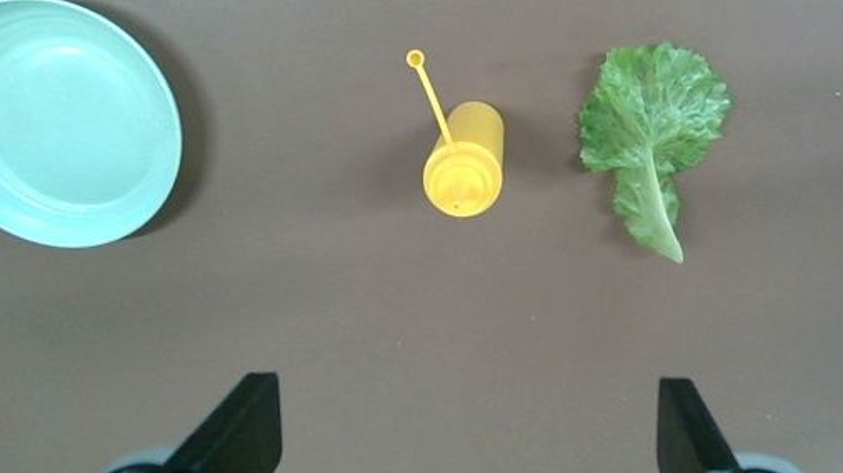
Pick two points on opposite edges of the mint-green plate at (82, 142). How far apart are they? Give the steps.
Real size ≈ 19.3 cm
Edges: (80, 7), (80, 247)
Size in pixels = 247 − 7 = 240 px
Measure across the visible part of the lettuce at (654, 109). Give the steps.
Real size ≈ 14.1 cm
Edges: (621, 217), (674, 46)
Size in pixels = √((674 − 621)² + (217 − 46)²) = 179 px
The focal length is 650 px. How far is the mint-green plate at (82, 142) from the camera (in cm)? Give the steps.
Distance = focal length × real size ÷ size in pixels = 650 × 19.3 ÷ 240 = 52.3 cm
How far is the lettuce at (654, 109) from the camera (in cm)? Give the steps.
Distance = focal length × real size ÷ size in pixels = 650 × 14.1 ÷ 179 = 51.2 cm
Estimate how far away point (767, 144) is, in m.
0.530
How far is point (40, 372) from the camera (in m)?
0.578
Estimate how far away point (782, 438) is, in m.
0.602
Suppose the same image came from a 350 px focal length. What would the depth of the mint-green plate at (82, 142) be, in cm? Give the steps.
Distance = focal length × real size ÷ size in pixels = 350 × 19.3 ÷ 240 = 28.1 cm
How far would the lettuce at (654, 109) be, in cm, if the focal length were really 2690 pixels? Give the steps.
Distance = focal length × real size ÷ size in pixels = 2690 × 14.1 ÷ 179 = 211.9 cm
